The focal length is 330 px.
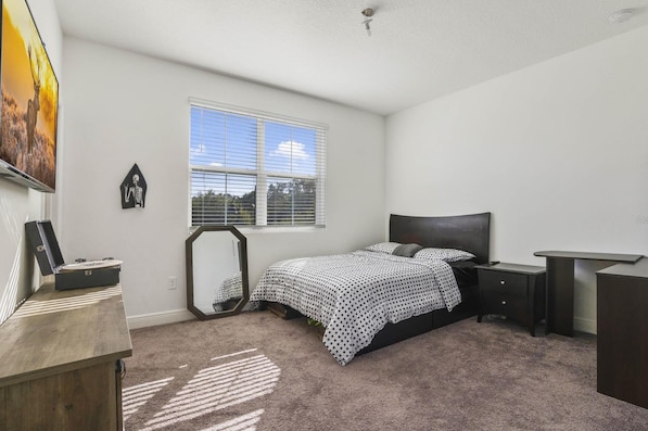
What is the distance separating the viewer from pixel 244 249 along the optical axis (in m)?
3.67

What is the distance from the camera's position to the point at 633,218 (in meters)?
2.68

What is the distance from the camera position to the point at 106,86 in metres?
3.02

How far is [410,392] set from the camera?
6.39 ft

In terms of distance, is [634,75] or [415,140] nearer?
[634,75]

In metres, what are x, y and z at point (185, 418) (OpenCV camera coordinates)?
(-0.73, 1.08, 1.73)

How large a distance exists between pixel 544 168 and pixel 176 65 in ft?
12.6

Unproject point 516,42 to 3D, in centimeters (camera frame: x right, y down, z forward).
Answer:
(171, -153, 291)

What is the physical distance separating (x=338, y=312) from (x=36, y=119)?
206cm

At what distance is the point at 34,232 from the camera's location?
1674mm

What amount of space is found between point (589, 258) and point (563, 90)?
164cm

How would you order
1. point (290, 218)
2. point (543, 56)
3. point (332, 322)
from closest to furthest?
point (332, 322)
point (543, 56)
point (290, 218)

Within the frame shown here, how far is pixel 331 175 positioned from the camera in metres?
4.42

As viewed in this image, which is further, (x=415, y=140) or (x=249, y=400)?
(x=415, y=140)

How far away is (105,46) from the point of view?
9.90ft

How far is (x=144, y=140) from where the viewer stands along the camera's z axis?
319 cm

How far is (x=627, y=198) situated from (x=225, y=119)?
389 centimetres

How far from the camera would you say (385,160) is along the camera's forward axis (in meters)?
4.98

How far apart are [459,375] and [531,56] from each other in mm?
2987

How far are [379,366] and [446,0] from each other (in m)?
2.67

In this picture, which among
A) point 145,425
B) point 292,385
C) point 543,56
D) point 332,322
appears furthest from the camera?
point 543,56

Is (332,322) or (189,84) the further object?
(189,84)

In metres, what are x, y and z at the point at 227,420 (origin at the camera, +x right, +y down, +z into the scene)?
(-0.50, 1.07, 1.70)
